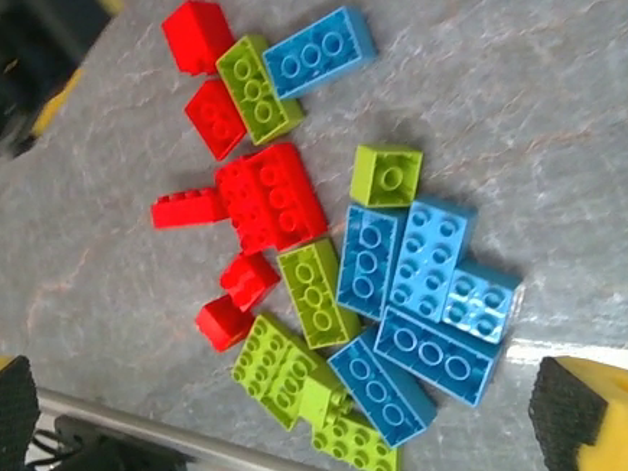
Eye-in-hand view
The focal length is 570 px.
Question: Can you confirm the light blue brick at x=442, y=354 lies to the right of the end effector? (Y/N)
Answer: Y

Question: Estimate the straight-line distance from the gripper tips to the lime green lego at x=269, y=116. Answer in centimetres.
Answer: 27.5

